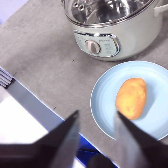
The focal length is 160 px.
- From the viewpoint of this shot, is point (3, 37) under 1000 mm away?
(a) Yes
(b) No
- (a)
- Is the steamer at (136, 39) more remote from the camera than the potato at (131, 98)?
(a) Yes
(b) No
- (a)
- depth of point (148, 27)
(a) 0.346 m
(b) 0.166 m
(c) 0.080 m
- (a)
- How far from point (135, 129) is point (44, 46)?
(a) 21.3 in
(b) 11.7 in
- (a)
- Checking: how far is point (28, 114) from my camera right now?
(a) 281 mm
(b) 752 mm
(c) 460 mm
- (c)
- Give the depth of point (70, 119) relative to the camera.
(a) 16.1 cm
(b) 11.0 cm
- (b)
